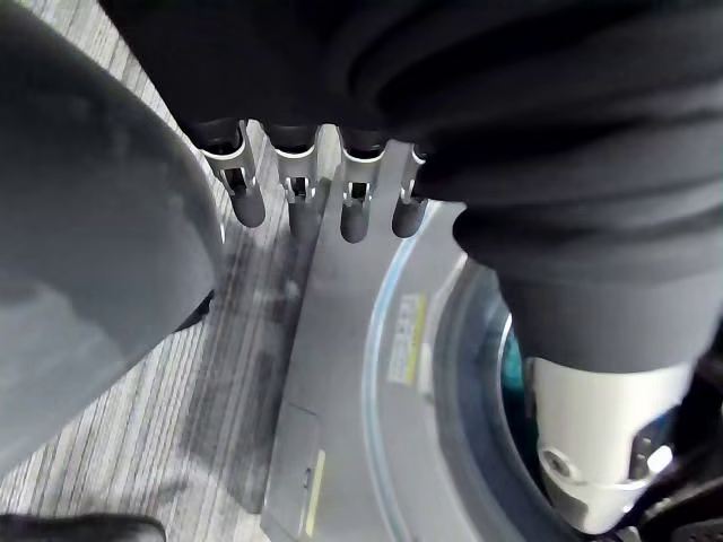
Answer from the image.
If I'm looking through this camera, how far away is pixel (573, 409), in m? 0.101 meters
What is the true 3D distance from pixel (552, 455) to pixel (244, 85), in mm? 151 millimeters
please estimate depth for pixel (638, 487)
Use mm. 123 millimeters
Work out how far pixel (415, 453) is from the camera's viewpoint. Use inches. 11.2 inches
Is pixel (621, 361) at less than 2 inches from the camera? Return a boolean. False
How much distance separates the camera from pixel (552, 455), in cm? 12.5 centimeters
